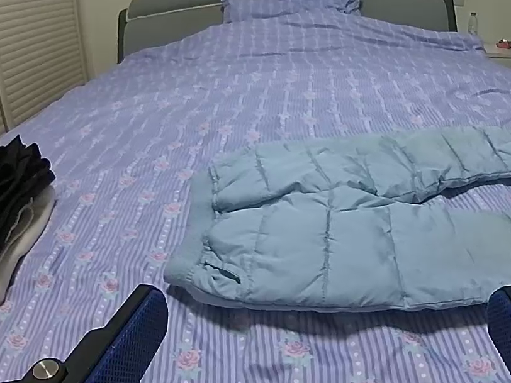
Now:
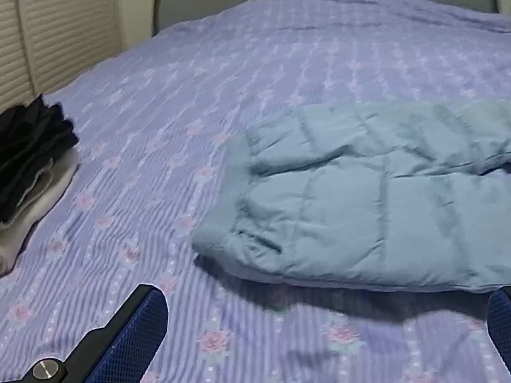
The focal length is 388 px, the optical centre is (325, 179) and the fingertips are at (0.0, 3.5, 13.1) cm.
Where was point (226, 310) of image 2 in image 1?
[197, 333]
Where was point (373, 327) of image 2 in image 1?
[321, 342]
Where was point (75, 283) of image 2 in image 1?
[63, 313]
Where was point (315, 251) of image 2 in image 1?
[269, 281]
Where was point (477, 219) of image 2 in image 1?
[413, 246]
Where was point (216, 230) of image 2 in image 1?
[184, 263]
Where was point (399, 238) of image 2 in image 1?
[341, 266]
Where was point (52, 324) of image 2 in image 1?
[46, 350]
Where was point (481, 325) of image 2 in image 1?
[417, 338]
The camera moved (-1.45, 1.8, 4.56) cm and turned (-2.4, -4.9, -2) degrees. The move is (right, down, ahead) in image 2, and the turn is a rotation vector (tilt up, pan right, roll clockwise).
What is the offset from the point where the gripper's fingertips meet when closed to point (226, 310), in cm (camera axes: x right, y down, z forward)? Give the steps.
Same point in image 1: (197, 333)
Lens distortion: too large to triangulate
Estimated depth ≈ 26.0 cm
Right of the camera ≈ -7.1 cm
Down from the camera ≈ 9.4 cm
Offset = (right, down, depth) - fingertips = (-7.1, 9.4, 26.0) - (0.0, 3.5, 13.1) = (-7.1, 5.9, 12.9) cm
If I closed now, would that point be between the fingertips? no
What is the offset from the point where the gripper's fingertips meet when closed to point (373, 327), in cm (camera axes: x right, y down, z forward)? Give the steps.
Same point in image 1: (321, 342)
Lens distortion: too large to triangulate
Estimated depth ≈ 24.5 cm
Right of the camera ≈ 3.2 cm
Down from the camera ≈ 9.9 cm
Offset = (right, down, depth) - fingertips = (3.2, 9.9, 24.5) - (0.0, 3.5, 13.1) = (3.2, 6.4, 11.4) cm
If I closed now, would that point be between the fingertips? no
